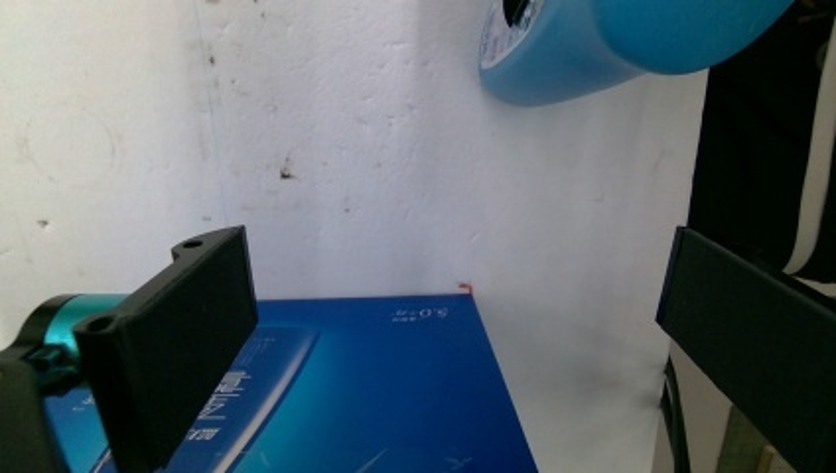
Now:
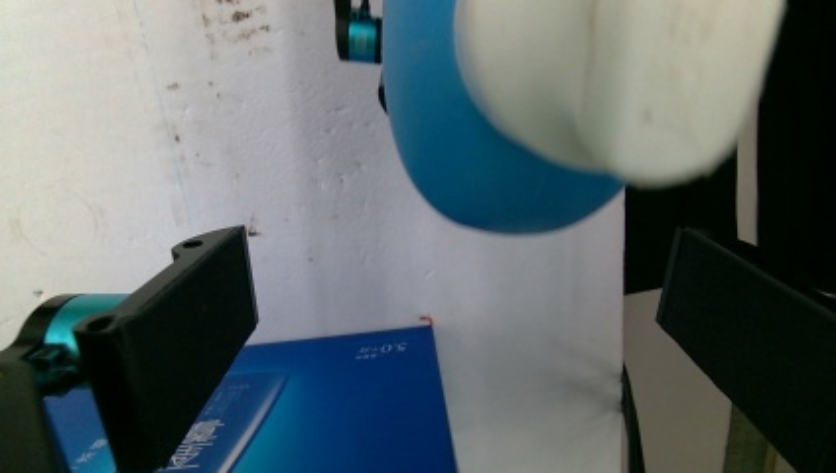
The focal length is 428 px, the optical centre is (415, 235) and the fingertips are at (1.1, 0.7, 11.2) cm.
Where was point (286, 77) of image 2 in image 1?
[341, 2]
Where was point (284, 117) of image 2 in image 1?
[335, 46]
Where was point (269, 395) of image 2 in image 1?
[298, 352]
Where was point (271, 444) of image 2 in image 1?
[306, 402]
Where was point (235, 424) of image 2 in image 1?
[263, 379]
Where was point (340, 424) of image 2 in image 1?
[384, 386]
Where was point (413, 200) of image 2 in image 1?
[465, 153]
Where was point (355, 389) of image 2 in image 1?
[397, 351]
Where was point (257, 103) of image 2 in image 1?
[305, 28]
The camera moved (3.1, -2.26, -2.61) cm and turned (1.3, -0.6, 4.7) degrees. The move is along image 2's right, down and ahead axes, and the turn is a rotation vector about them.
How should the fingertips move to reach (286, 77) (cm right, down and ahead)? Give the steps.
In image 1: (341, 2)
Lens distortion: small
Corrected for the turn = (341, 2) rotated by (-1.3, 0.6, -4.7) degrees = (328, 21)
Shift in y = 21 - 77 = -56 px
Pixels from centre = 21 - 235 = -214 px
Depth = (focal length * move down - pixels from centre * move ahead) / shift = (428 * (-2.26) - (-214) * (-2.61)) / (-56) = (-967.28 - 558.54) / (-56) = -1525.82 / (-56) = 27.2 cm
Right of the camera = (x - centre x) * depth / focal length = (286 - 415) * 27.2 / 428 = -8.2 cm
Down from the camera = (y - centre y) * depth / focal length = (77 - 235) * 27.2 / 428 = -10.0 cm
Offset = (right, down, depth) - fingertips = (-8.2, -10.0, 27.2) - (1.1, 0.7, 11.2) = (-9.3, -10.7, 16.0) cm
Between the fingers? no
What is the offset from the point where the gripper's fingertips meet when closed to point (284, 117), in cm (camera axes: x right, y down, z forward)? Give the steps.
In image 1: (335, 46)
Lens distortion: small
Corrected for the turn = (335, 46) rotated by (-1.3, 0.6, -4.7) degrees = (326, 65)
Shift in y = 65 - 117 = -52 px
Pixels from centre = 65 - 235 = -170 px
Depth = (focal length * move down - pixels from centre * move ahead) / shift = (428 * (-2.26) - (-170) * (-2.61)) / (-52) = (-967.28 - 443.7) / (-52) = -1410.98 / (-52) = 27.1 cm
Right of the camera = (x - centre x) * depth / focal length = (284 - 415) * 27.1 / 428 = -8.3 cm
Down from the camera = (y - centre y) * depth / focal length = (117 - 235) * 27.1 / 428 = -7.5 cm
Offset = (right, down, depth) - fingertips = (-8.3, -7.5, 27.1) - (1.1, 0.7, 11.2) = (-9.4, -8.2, 15.9) cm
Between the fingers? no
